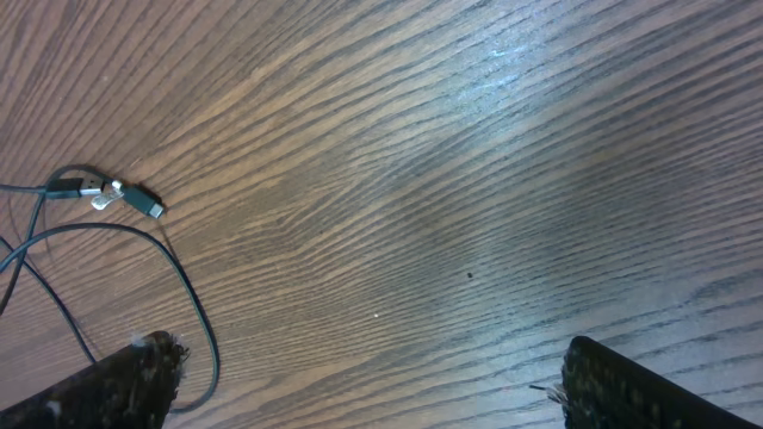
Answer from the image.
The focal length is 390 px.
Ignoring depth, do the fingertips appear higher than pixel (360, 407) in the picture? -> Yes.
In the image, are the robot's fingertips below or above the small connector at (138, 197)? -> In the image, the robot's fingertips are below the small connector at (138, 197).
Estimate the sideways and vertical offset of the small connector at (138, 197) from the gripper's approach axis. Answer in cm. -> You'd move 15.6 cm left and 2.3 cm down.
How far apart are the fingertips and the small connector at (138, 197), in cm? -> I'd put it at 22.2 cm.
